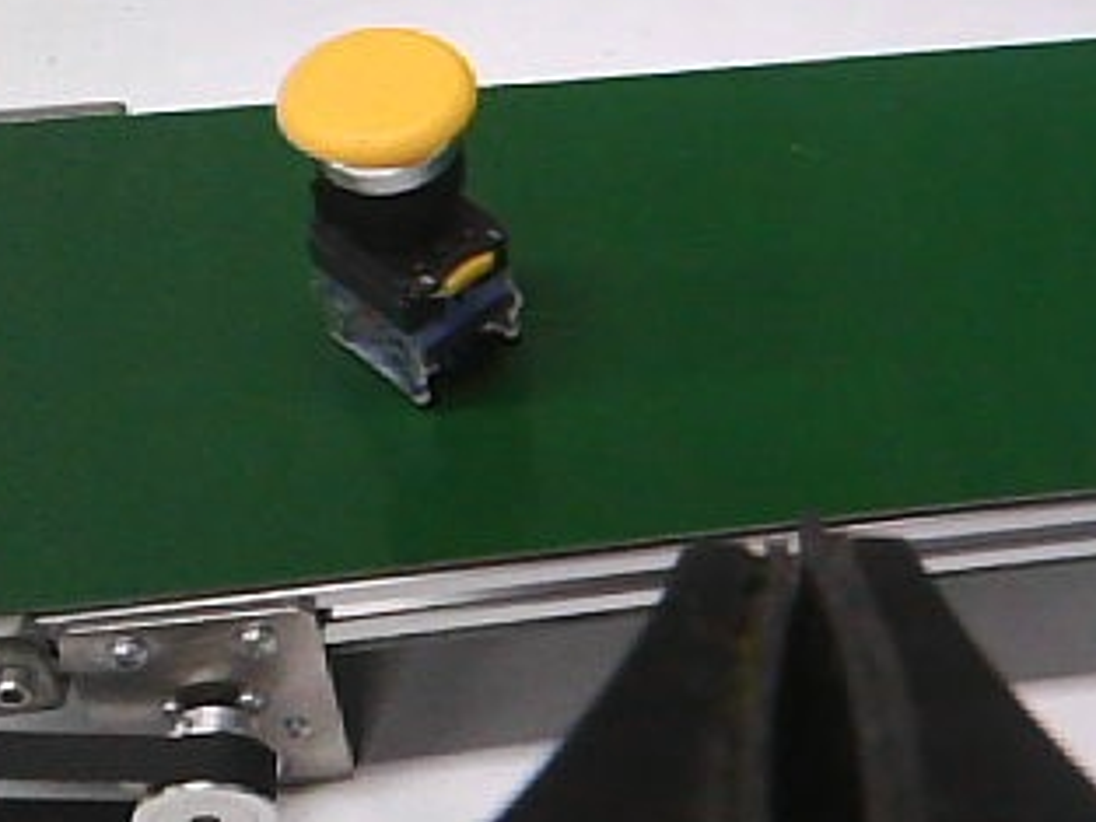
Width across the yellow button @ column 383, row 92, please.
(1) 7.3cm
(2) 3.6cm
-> 2
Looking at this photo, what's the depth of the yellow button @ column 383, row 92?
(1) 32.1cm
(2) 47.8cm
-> 1
